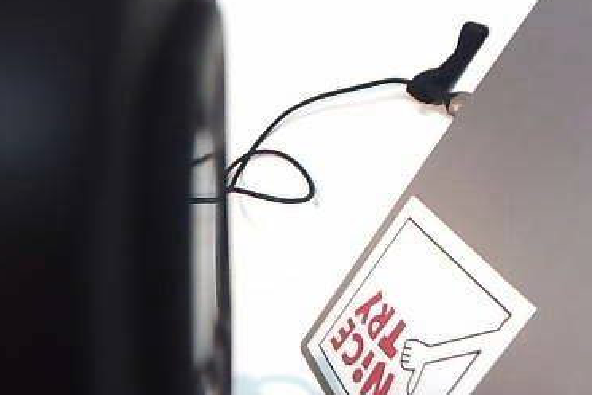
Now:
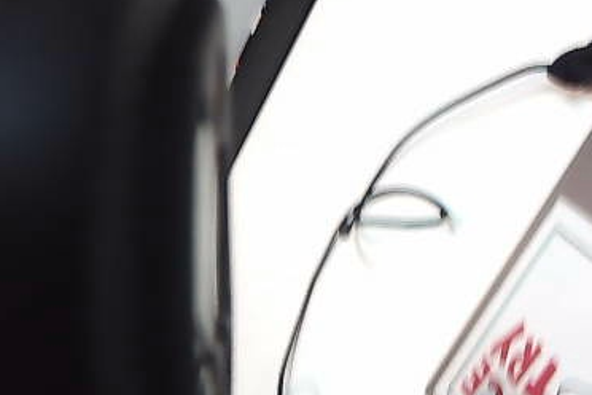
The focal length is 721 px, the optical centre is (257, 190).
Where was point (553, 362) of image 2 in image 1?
[402, 322]
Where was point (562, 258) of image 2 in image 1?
[411, 241]
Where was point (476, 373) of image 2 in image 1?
[343, 330]
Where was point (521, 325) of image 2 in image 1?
[379, 294]
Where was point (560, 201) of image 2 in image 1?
[412, 199]
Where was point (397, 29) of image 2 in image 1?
[276, 20]
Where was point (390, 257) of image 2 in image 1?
[267, 229]
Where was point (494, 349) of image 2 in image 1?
[357, 312]
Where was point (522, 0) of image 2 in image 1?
[388, 17]
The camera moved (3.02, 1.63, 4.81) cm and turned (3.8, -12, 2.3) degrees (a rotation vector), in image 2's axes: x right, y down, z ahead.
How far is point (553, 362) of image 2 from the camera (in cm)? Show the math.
Same point in image 1: (402, 322)
Lens distortion: small
Without the rotation = (402, 322) rotated by (-3.8, 12, -2.3) degrees = (579, 374)
Parallax in x = 579 - 553 = 26 px
Pixels from centre = 579 - 257 = 322 px
Depth = (focal length * move right - pixels from centre * move ahead) / parallax = (721 * 3.02 - 322 * 4.81) / 26 = (2177.42 - 1548.82) / 26 = 628.6 / 26 = 24.2 cm
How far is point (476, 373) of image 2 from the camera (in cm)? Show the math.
Same point in image 1: (343, 330)
Lens distortion: small
Without the rotation = (343, 330) rotated by (-3.8, 12, -2.3) degrees = (512, 382)
Parallax in x = 512 - 476 = 36 px
Pixels from centre = 512 - 257 = 255 px
Depth = (focal length * move right - pixels from centre * move ahead) / parallax = (721 * 3.02 - 255 * 4.81) / 36 = (2177.42 - 1226.55) / 36 = 950.87 / 36 = 26.4 cm
